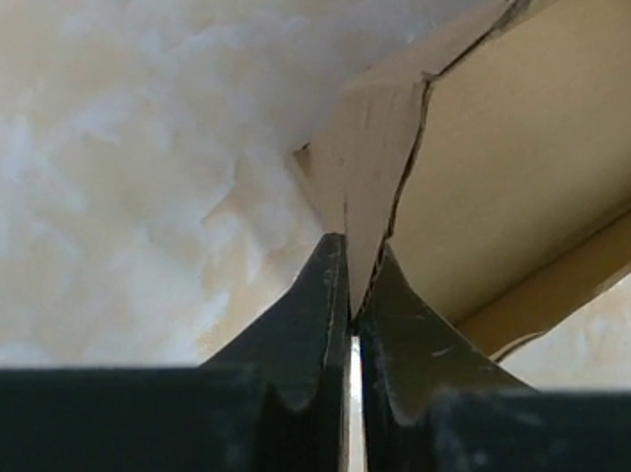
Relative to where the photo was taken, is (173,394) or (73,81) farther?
(73,81)

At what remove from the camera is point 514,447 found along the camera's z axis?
0.03 metres

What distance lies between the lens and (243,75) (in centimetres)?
25.4

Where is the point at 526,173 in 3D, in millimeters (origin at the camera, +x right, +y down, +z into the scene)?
(83, -24, 268)

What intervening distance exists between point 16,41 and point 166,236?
0.282 ft

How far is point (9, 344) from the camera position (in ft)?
0.83

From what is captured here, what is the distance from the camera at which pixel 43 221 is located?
250 millimetres

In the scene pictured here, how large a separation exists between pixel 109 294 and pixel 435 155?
0.424 ft

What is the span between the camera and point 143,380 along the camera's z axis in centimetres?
3.6

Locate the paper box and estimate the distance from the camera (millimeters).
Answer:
(583, 116), 268 millimeters

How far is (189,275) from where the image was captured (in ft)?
0.85

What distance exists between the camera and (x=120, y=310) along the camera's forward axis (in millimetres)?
257

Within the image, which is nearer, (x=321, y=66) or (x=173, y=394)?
(x=173, y=394)

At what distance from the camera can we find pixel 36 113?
0.807 ft

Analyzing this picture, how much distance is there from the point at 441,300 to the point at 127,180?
4.92 inches

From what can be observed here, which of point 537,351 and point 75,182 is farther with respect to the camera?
point 537,351

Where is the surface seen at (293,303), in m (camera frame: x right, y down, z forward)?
(-0.003, 0.010, 0.105)

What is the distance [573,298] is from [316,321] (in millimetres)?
178
